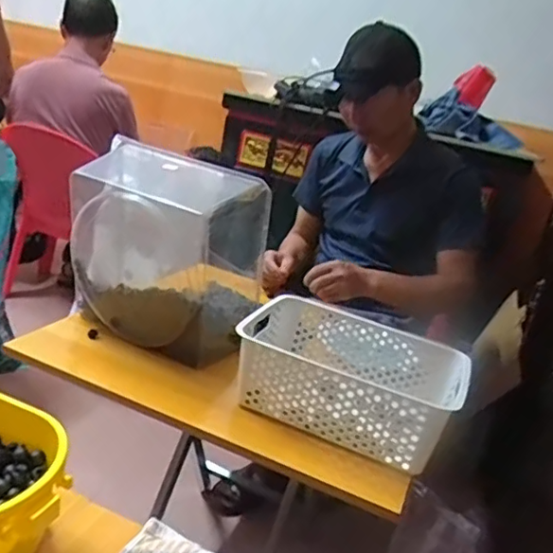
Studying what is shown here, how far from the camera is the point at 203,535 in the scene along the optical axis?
4.404ft

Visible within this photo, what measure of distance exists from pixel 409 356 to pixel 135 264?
0.933m

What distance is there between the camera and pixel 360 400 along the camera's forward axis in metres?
0.742

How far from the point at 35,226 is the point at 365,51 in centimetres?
147.5

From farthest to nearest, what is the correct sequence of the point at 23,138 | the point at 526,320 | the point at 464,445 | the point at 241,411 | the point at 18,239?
the point at 18,239, the point at 23,138, the point at 526,320, the point at 464,445, the point at 241,411

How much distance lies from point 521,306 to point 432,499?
77.0 centimetres

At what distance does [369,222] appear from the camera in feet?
4.752

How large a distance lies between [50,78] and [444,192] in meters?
1.253

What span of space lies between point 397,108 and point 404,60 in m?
0.123

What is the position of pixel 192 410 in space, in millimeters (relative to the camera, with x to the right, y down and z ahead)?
(-122, 196, 842)

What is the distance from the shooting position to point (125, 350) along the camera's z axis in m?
0.909

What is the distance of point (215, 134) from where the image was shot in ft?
8.289

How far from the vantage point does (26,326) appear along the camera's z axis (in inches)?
91.46

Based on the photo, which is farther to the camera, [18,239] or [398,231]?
[18,239]

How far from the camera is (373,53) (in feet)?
3.891

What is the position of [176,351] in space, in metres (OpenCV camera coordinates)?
(-0.155, 0.117, 0.896)

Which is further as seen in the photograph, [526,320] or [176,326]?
[526,320]

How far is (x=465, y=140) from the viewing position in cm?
168.1

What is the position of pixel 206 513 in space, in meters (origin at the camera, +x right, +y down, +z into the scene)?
(-0.162, 0.552, 1.342)

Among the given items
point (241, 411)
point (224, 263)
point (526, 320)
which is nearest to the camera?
point (241, 411)

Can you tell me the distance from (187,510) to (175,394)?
0.614m

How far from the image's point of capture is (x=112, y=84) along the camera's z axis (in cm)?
185.8

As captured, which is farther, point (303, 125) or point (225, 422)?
point (303, 125)
